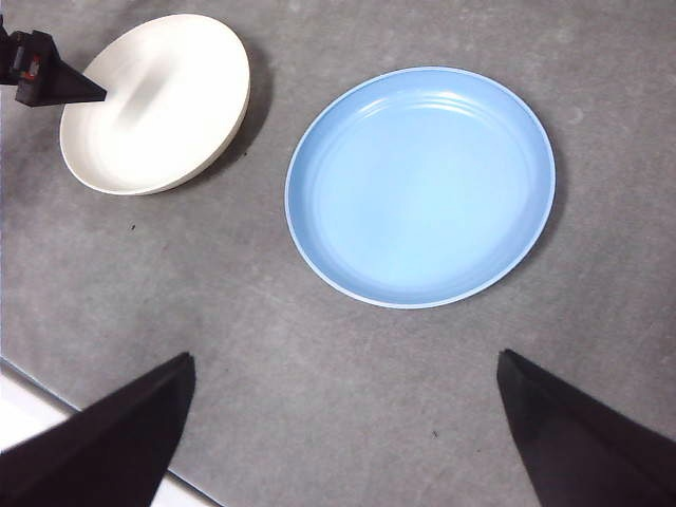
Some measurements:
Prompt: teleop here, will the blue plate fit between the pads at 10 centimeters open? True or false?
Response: false

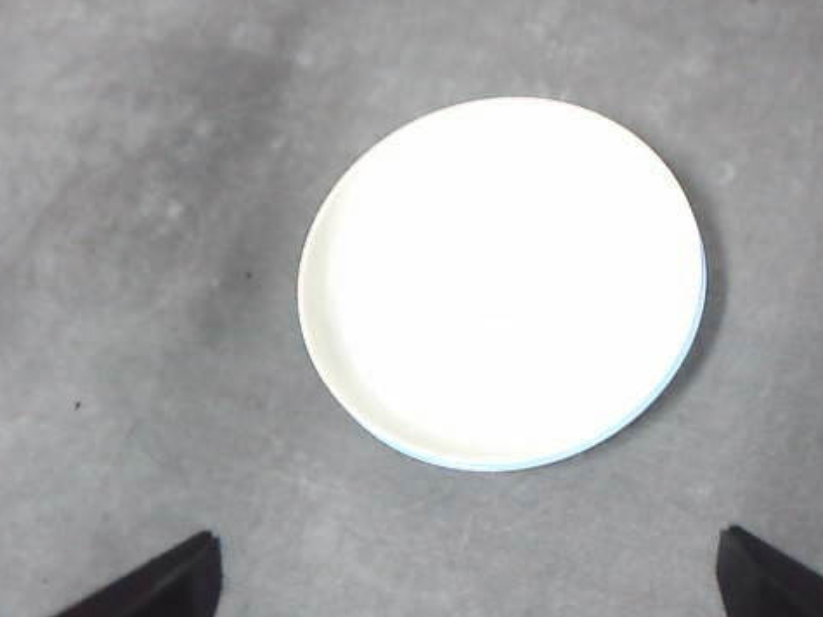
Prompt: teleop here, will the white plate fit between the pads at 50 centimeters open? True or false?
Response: true

